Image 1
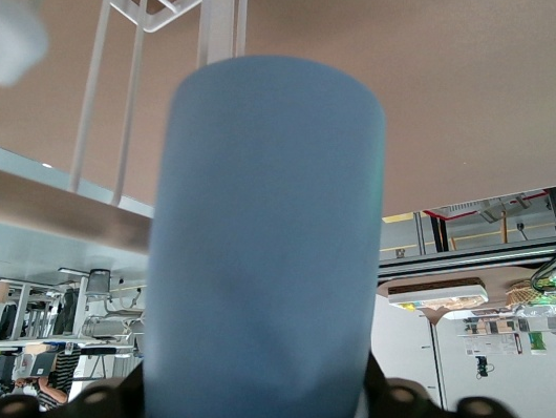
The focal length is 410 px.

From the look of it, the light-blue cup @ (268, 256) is 9.2cm from the camera.
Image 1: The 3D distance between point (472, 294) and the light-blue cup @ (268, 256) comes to 127.4cm.
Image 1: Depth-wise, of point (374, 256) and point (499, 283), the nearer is point (374, 256).
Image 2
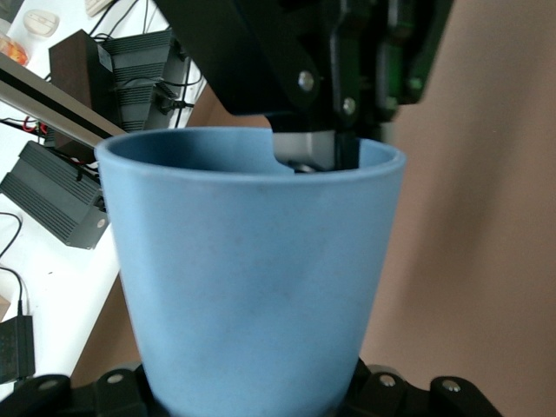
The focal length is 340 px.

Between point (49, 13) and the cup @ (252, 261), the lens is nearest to the cup @ (252, 261).
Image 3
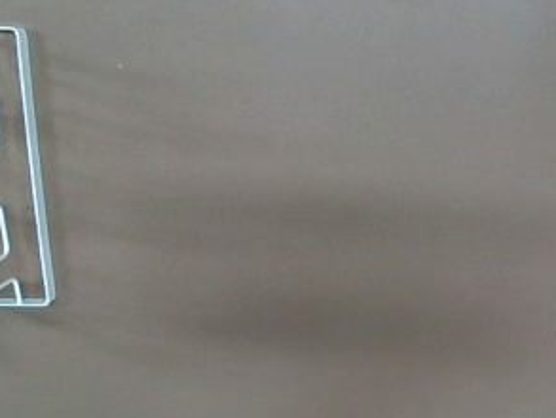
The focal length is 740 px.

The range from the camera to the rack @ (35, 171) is 61.9cm.
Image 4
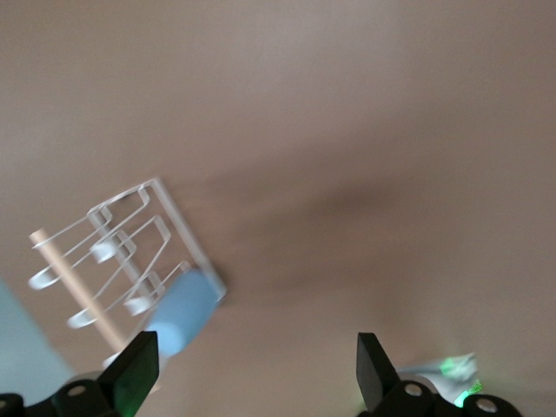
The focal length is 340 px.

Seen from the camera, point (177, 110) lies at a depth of 47.0cm.
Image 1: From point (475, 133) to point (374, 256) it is 37.2cm.
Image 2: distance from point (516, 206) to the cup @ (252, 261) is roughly 46.6cm
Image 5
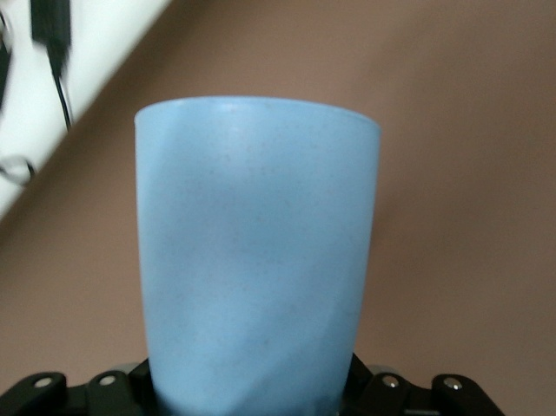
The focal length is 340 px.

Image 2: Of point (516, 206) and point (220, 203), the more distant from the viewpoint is point (516, 206).
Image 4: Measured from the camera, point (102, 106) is 47.7cm away.
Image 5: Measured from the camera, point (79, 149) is 52.0cm away.
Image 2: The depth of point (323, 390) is 9.7cm.
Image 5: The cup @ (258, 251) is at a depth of 8.5cm.
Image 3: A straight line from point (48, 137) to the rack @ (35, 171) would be 3.1cm long.
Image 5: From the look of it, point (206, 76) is 48.7cm from the camera.
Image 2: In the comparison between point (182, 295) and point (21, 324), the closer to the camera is point (182, 295).
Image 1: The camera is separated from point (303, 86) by 9.4cm.
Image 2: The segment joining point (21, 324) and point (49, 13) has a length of 74.9cm.
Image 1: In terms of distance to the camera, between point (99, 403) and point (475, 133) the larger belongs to point (475, 133).
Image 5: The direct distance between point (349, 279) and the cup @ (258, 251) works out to 3.0cm.
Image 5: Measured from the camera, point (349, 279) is 9.7cm away.
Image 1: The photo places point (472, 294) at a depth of 119.8cm.
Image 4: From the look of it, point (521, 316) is 55.0cm from the camera.
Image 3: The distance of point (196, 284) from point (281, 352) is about 9.3cm.
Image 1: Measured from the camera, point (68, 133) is 40.2cm away.
